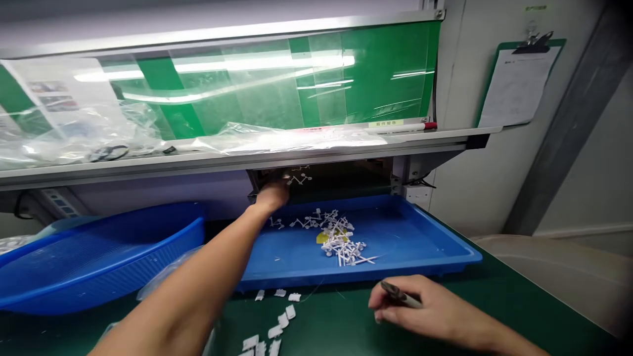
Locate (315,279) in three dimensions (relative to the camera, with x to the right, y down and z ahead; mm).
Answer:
(-15, 270, 316)

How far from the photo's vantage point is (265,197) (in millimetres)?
374

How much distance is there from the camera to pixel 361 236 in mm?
491

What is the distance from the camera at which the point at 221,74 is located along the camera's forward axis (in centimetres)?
42.2

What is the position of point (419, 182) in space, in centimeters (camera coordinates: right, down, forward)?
(37.4, 2.2, 61.0)

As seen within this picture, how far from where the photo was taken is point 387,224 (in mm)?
559

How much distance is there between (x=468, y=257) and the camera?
12.37 inches

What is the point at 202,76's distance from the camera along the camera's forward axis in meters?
0.42

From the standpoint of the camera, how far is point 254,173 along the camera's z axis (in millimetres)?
656

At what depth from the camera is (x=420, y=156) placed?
55.0cm

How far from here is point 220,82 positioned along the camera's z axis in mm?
430

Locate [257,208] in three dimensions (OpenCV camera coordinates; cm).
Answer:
(-13.8, 8.6, 32.9)
